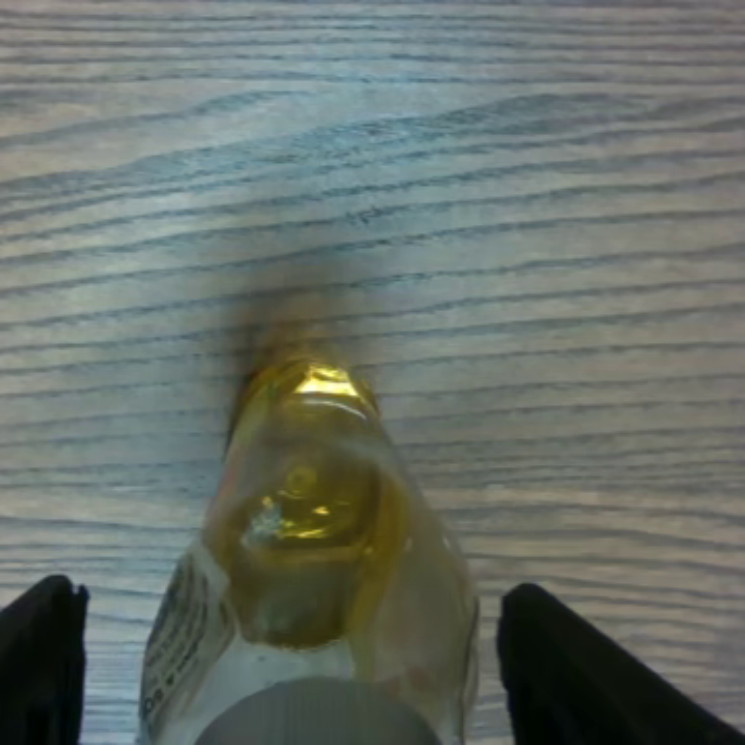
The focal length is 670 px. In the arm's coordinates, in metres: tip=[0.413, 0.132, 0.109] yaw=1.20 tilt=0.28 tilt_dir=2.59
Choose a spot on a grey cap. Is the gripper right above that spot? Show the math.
Grey cap: at (319, 710)
Spot straight below the gripper: (309, 616)
Error right in the image: about 0.000 m
Error up in the image: about 0.006 m (as if seen from straight overhead; perspective puts the point's pixel below the landing spot)
Image right, in the arm's axes = (cos(yaw), sin(yaw)) = (cos(1.20), sin(1.20)) = (0.362, 0.932)
Image up, in the arm's axes = (-sin(yaw), cos(yaw)) = (-0.932, 0.362)
Move = error right * image right + error up * image up = 0.000 * (0.362, 0.932) + 0.006 * (-0.932, 0.362) = (-0.006, 0.002) m
Goal = tip + move = (0.413, 0.132) + (-0.006, 0.002) = (0.407, 0.134) m
Distance to move = sqrt((-0.006)^2 + 0.002^2) = 0.006 m
Lined up (within 0.02 m)? 0.006 < 0.02, so yes
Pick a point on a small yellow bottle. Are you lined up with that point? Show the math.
Small yellow bottle: at (319, 592)
Spot straight below the gripper: (309, 616)
Error right in the image: about 0.001 m
Error up in the image: about 0.012 m
Image right, in the arm's axes = (cos(yaw), sin(yaw)) = (cos(1.20), sin(1.20)) = (0.362, 0.932)
Image up, in the arm's axes = (-sin(yaw), cos(yaw)) = (-0.932, 0.362)
Move = error right * image right + error up * image up = 0.001 * (0.362, 0.932) + 0.012 * (-0.932, 0.362) = (-0.011, 0.005) m
Goal = tip + move = (0.413, 0.132) + (-0.011, 0.005) = (0.402, 0.137) m
Distance to move = sqrt((-0.011)^2 + 0.005^2) = 0.012 m
Lined up (within 0.02 m)? 0.012 < 0.02, so yes
